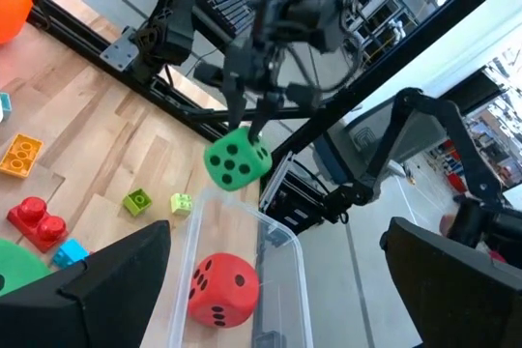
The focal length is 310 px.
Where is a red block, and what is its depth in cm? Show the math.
Pixel: (40, 226)
Edges: (20, 205), (58, 243)
Size in pixels = sqrt((58 - 20)^2 + (243 - 205)^2) = 54 px
True size: about 6.2 cm
Distance = focal length * true size / size in pixels = 310 * 6.2 / 54 = 35.6 cm
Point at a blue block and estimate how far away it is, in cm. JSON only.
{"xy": [72, 252], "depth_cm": 37.0}
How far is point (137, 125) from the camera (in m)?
0.612
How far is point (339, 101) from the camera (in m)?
0.651
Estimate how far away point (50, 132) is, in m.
0.476
